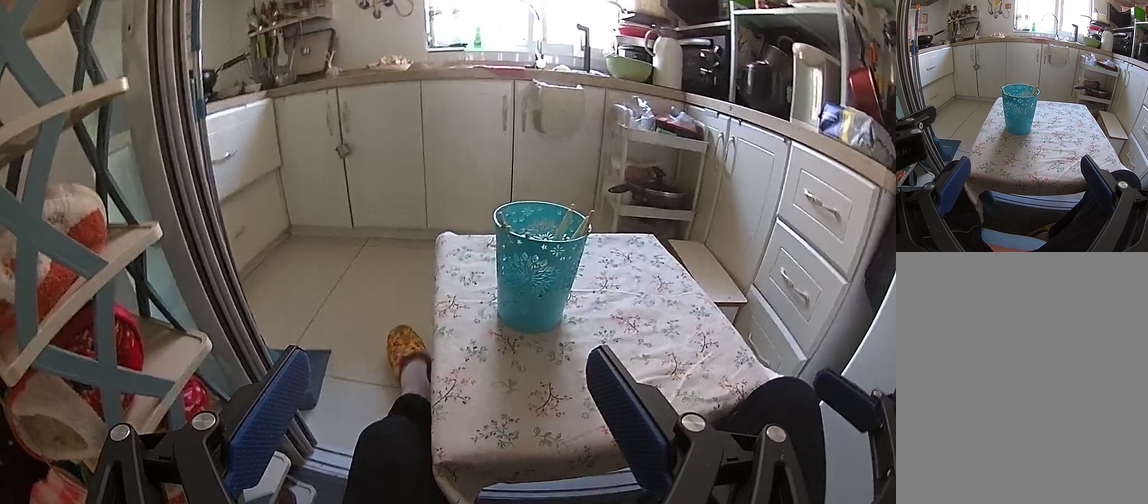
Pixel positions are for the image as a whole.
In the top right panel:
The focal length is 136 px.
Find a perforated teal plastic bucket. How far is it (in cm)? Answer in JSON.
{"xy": [1020, 110], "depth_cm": 43.3}
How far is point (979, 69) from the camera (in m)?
1.411
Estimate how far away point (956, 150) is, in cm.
94.3
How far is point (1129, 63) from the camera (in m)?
0.760
